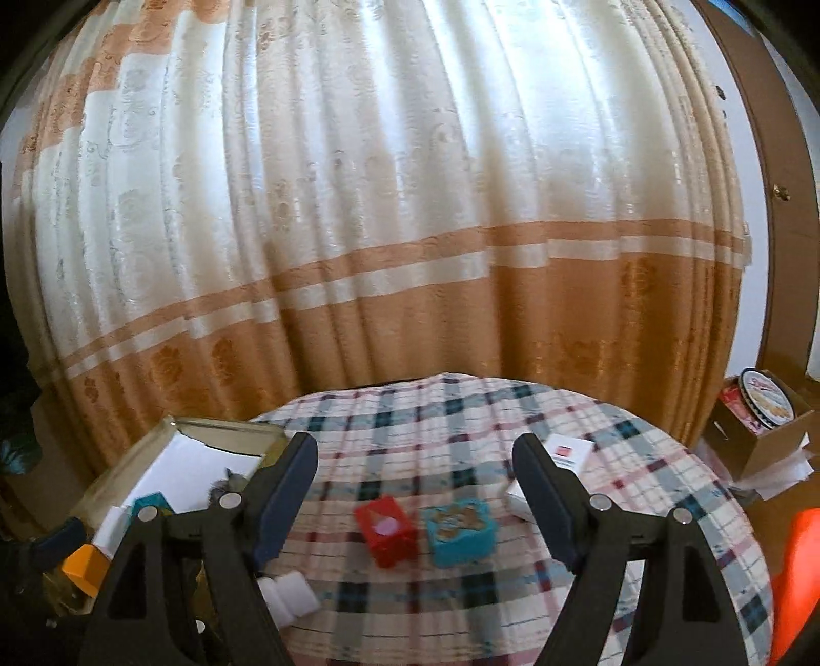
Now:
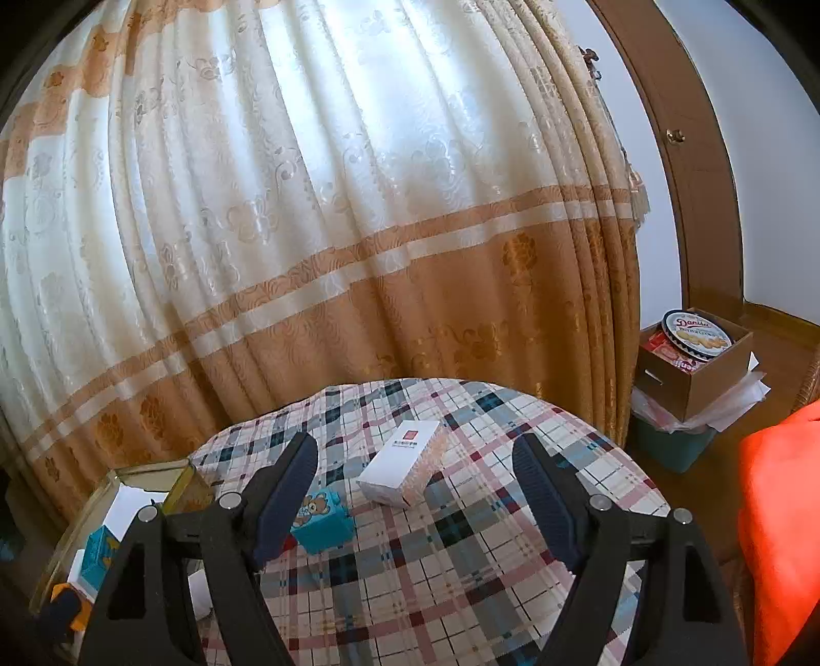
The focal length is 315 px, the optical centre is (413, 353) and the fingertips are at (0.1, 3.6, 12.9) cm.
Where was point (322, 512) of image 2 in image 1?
[474, 526]
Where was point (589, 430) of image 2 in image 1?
[713, 477]
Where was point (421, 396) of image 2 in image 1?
[555, 407]
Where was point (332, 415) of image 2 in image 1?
[453, 407]
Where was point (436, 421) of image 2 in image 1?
[583, 440]
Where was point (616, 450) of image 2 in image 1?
[733, 500]
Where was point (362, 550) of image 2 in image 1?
[503, 569]
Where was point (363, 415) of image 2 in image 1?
[491, 414]
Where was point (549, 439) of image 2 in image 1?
[683, 478]
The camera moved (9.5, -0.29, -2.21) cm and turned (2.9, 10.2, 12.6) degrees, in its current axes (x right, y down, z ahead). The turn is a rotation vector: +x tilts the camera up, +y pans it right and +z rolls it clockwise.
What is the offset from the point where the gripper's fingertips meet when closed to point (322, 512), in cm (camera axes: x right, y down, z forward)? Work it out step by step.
Same point in image 1: (474, 526)
Lens distortion: too large to triangulate
Estimated depth: about 19.5 cm
Right of the camera: about -6.4 cm
Down from the camera: about 11.2 cm
From the fingertips = (right, down, depth) - fingertips = (-6.4, 11.2, 19.5) - (0.1, 3.6, 12.9) = (-6.5, 7.6, 6.6) cm
Would closing now pinch that exact spot? no
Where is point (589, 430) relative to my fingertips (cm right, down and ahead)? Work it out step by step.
Same point in image 1: (713, 477)
Lens distortion: too large to triangulate
Estimated depth: about 21.1 cm
Right of the camera: about 13.5 cm
Down from the camera: about 6.0 cm
From the fingertips = (right, down, depth) - fingertips = (13.5, 6.0, 21.1) - (0.1, 3.6, 12.9) = (13.4, 2.4, 8.2) cm
Would closing now pinch that exact spot? no
